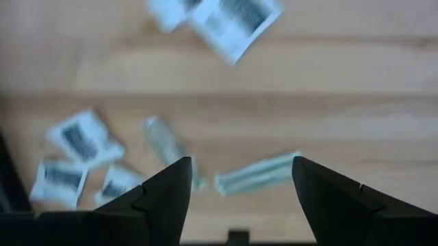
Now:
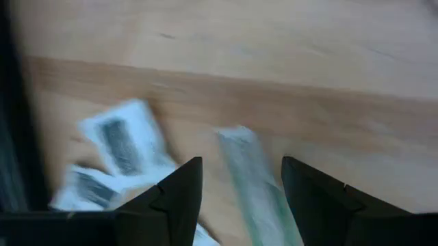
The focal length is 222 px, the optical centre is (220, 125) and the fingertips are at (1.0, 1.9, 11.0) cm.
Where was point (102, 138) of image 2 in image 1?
[63, 139]
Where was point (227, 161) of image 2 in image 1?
[150, 138]
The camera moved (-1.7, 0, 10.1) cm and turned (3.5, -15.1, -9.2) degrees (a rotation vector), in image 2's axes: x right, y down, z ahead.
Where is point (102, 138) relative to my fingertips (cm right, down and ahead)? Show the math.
In image 1: (63, 139)
Lens distortion: small, but there's too little parallax to triangulate reliably
Estimated depth ≈ 13.6 cm
Right of the camera = (x − centre x) × depth / focal length = (102 − 220) × 13.6 / 222 = -7.2 cm
Down from the camera = (y − centre y) × depth / focal length = (138 − 125) × 13.6 / 222 = 0.8 cm
From the fingertips = (right, down, depth) − fingertips = (-7.2, 0.8, 13.6) − (1.0, 1.9, 11.0) = (-8.2, -1.1, 2.6) cm
If I closed now, would that point be between the fingertips? no
